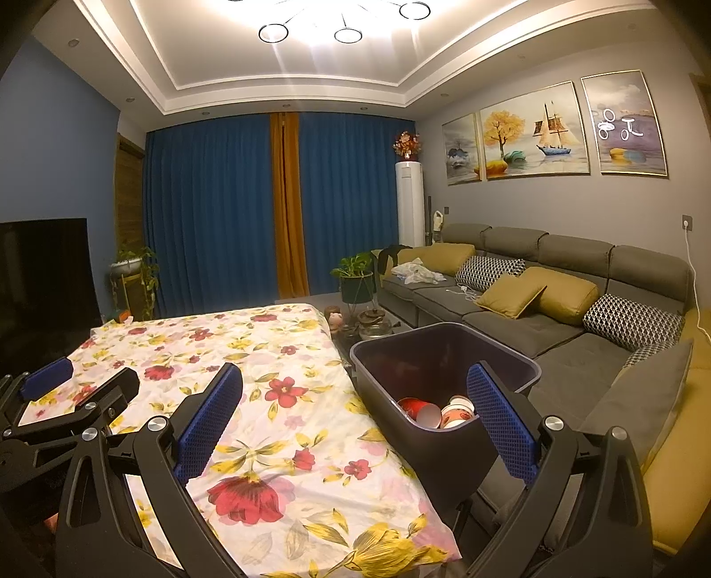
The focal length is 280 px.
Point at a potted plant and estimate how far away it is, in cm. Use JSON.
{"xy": [354, 274], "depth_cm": 154.8}
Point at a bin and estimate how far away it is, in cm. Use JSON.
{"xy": [425, 364], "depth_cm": 49.5}
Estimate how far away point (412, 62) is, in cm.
208.4
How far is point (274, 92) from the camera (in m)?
2.390
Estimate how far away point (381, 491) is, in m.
0.223
